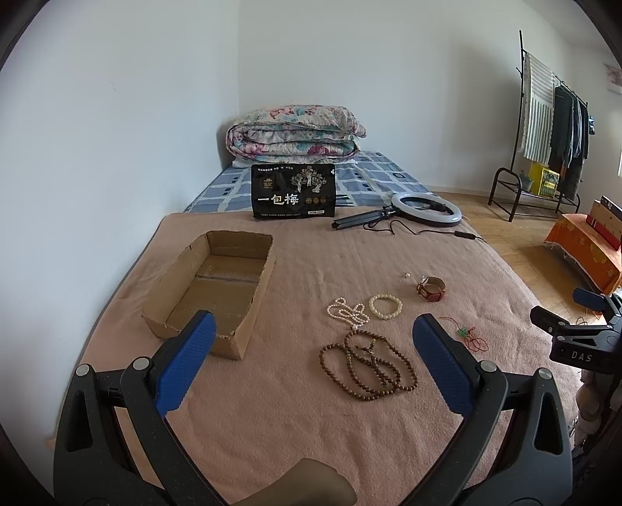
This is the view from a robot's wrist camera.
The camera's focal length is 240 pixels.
<question>In a smallest-to-largest lineup, would putting the red-strap watch before the black snack bag @ column 294, row 191 be a mistake?</question>
<answer>no</answer>
<question>The left gripper takes the black snack bag @ column 294, row 191 and the right gripper takes the red-strap watch, both held across their width. Which gripper is opened further, right arm or left arm?</question>
<answer>left arm</answer>
<question>If a pan meant to centre the red-strap watch went the wrong way, which edge of the view would the red-strap watch drift toward, left or right?</question>
<answer>right</answer>
